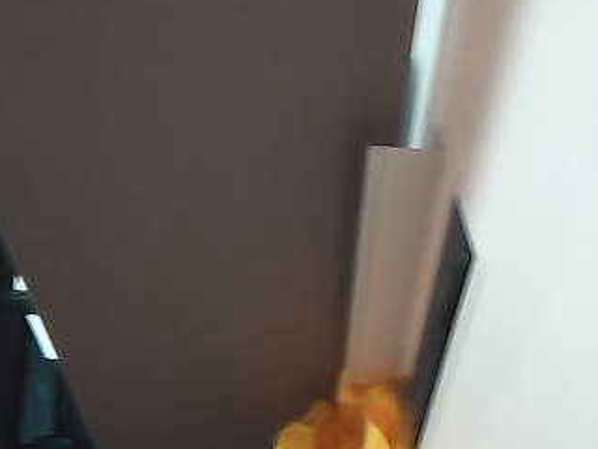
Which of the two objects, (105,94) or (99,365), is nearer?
(105,94)

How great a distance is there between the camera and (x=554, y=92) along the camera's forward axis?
0.40 metres

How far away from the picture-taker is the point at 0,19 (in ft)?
1.66

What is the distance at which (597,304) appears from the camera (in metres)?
0.38

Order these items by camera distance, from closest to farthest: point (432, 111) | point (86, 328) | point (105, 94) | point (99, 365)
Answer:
point (105, 94), point (432, 111), point (86, 328), point (99, 365)

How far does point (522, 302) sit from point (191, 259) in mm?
333

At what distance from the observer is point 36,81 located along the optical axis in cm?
54.7

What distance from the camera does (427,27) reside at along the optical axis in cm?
57.3

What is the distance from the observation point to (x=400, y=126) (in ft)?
2.08

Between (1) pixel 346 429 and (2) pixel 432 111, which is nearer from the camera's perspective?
(2) pixel 432 111

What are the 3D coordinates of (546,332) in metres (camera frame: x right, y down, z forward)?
(0.126, 0.055, 0.441)

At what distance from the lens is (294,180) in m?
0.67

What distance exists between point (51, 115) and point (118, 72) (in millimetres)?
60

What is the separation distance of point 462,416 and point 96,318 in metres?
0.34

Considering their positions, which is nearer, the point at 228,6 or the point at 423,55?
the point at 228,6

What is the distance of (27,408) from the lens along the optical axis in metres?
5.20

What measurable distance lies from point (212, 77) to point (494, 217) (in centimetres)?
20.7

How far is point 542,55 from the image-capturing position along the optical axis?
0.41 m

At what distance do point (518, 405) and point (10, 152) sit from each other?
0.38m

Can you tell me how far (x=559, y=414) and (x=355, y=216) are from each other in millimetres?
307

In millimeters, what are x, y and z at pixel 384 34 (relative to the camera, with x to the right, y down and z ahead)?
(56, -125, 560)

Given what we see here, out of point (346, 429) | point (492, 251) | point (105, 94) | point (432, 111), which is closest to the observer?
point (492, 251)

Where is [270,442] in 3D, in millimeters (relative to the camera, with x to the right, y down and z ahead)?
(-36, 267, 1052)
